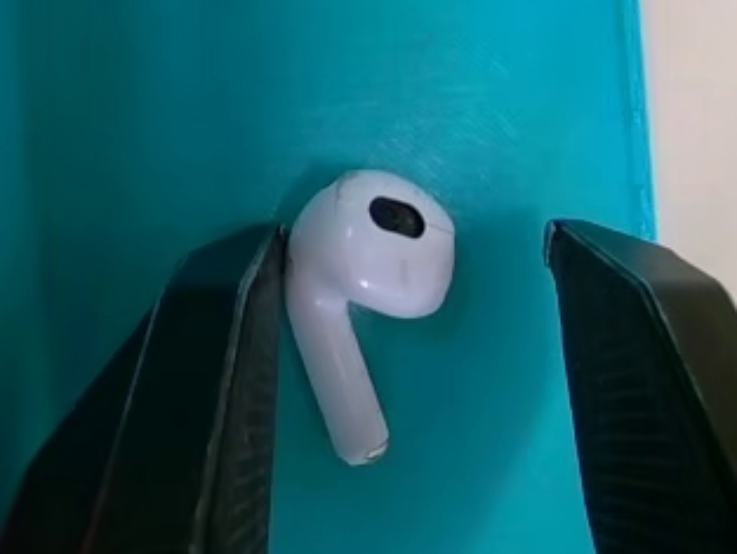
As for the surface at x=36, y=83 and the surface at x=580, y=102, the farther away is the surface at x=580, y=102.
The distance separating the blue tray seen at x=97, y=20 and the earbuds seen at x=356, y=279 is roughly 4.0 centimetres.
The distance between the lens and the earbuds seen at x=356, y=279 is 10.1 centimetres.
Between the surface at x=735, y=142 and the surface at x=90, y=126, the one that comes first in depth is the surface at x=90, y=126.
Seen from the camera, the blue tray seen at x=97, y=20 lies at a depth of 9.9 centimetres.
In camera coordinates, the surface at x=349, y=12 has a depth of 10.3 centimetres.
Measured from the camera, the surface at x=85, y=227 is 9.9 centimetres away.
